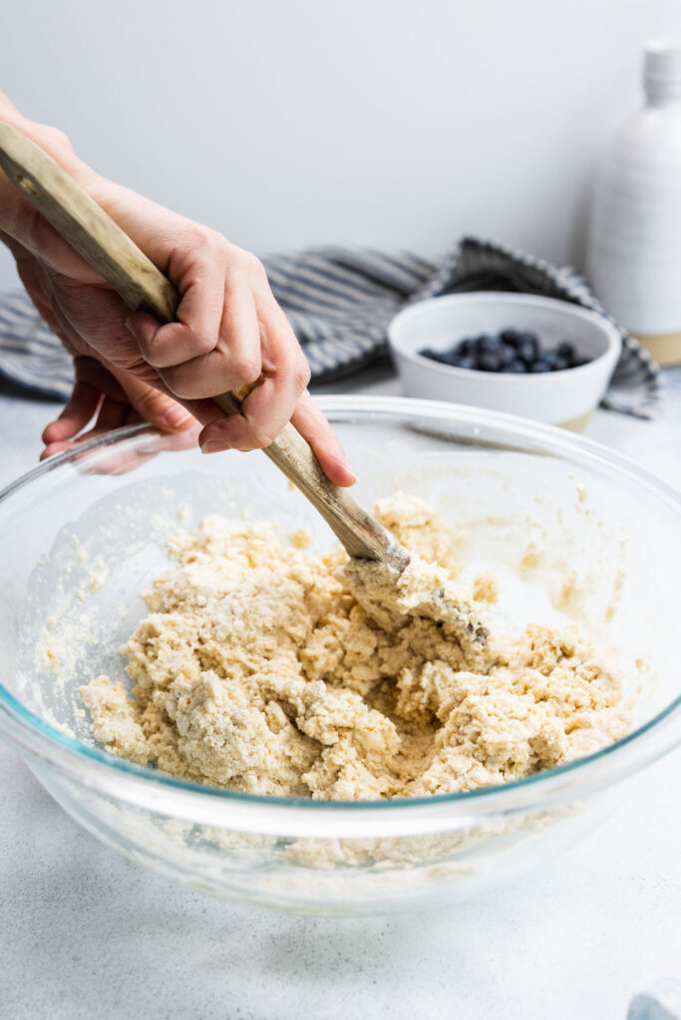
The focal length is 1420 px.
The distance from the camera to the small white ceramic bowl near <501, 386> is 725 millimeters.
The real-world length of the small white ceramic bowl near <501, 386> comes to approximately 125 millimeters.
